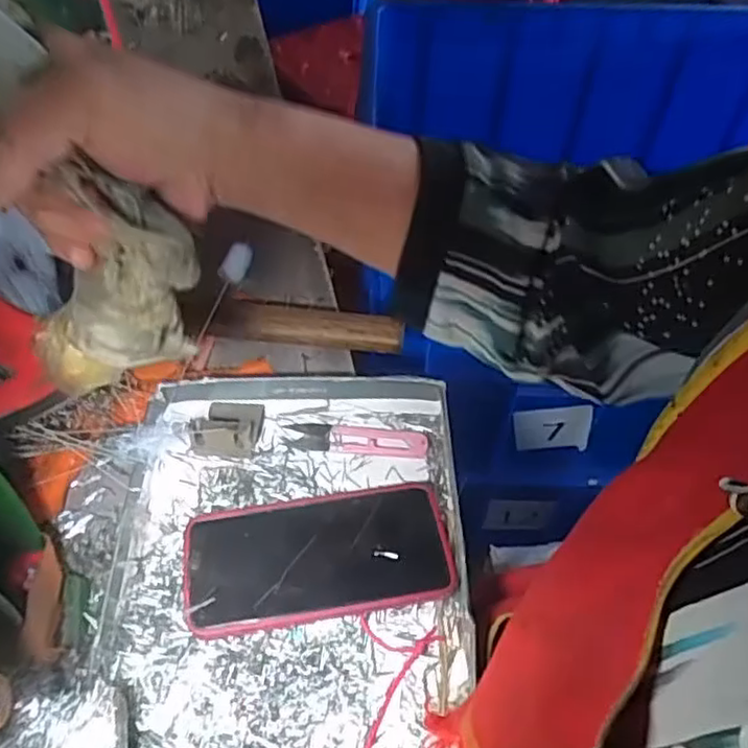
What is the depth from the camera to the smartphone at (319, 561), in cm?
42.4
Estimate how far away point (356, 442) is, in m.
0.491
